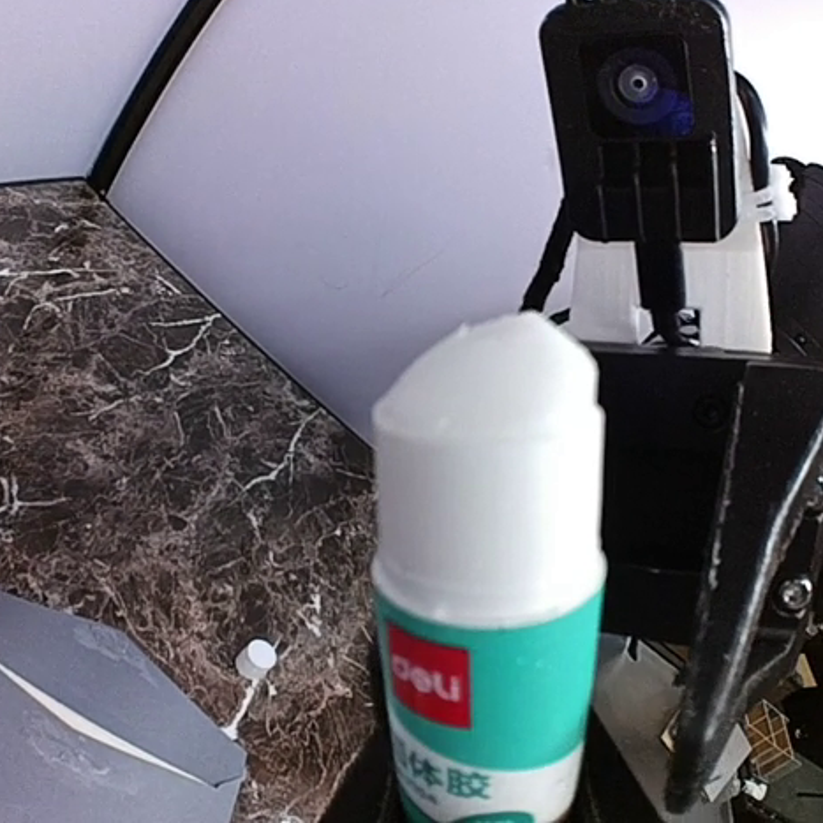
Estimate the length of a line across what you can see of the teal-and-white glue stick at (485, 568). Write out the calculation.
Physical size ~ 2.3 cm
Opposite edges: (372, 568), (605, 568)
Size in pixels = 605 - 372 = 233 px
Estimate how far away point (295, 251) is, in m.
0.731
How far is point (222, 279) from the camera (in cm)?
76.1
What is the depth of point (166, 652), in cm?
35.4
